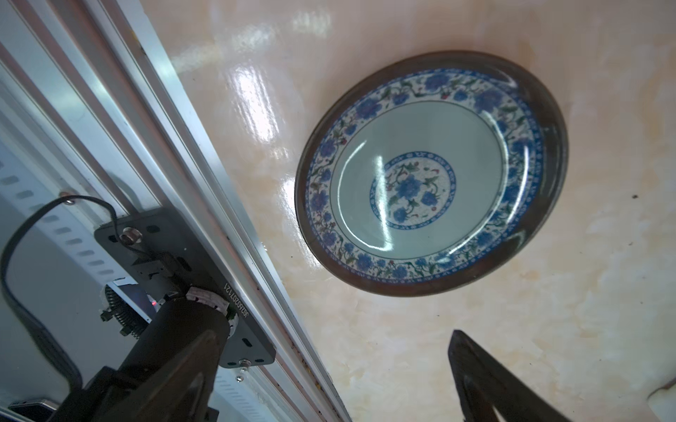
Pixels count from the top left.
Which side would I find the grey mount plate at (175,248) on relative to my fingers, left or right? left
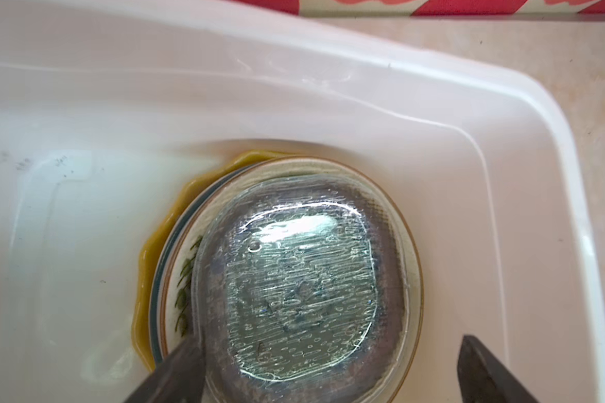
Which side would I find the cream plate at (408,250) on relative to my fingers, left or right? right
